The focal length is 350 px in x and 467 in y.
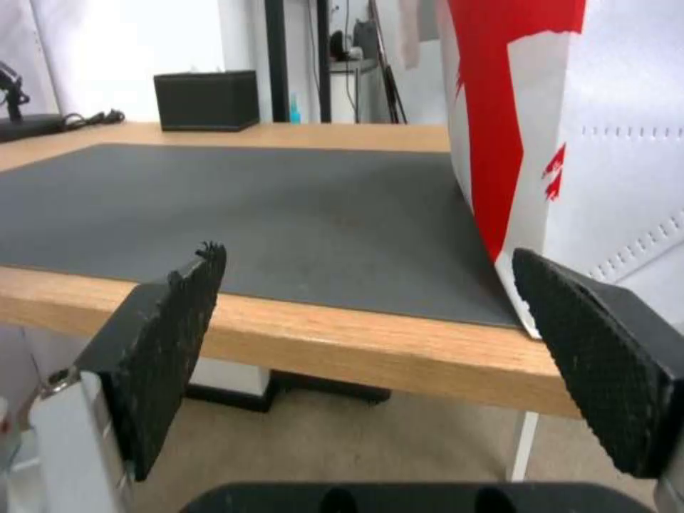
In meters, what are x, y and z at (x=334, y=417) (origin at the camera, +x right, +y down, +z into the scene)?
(-0.034, 0.430, 1.217)

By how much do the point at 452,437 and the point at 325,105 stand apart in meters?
1.146

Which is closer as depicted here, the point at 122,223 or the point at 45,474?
the point at 45,474

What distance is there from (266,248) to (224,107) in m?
0.539

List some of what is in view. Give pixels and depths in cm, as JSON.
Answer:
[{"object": "bag", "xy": [591, 143], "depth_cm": 20.0}, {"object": "mat", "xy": [249, 206], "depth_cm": 43.2}]

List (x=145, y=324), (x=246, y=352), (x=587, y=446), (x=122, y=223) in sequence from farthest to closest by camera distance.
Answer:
(x=587, y=446), (x=122, y=223), (x=246, y=352), (x=145, y=324)

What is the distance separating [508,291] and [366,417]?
1.037m

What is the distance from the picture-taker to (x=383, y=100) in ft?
9.866

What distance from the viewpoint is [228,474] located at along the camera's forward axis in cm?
106.7

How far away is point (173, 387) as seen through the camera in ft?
0.313

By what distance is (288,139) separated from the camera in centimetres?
72.5

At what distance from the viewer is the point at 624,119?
0.195 meters

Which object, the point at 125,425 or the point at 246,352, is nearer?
the point at 125,425

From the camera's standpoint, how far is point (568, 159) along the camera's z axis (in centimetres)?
20.4

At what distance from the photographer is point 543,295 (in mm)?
111

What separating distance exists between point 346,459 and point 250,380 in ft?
1.306

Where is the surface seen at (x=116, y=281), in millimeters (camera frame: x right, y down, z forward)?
(-207, 19, 313)

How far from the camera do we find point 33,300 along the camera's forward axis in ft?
0.999
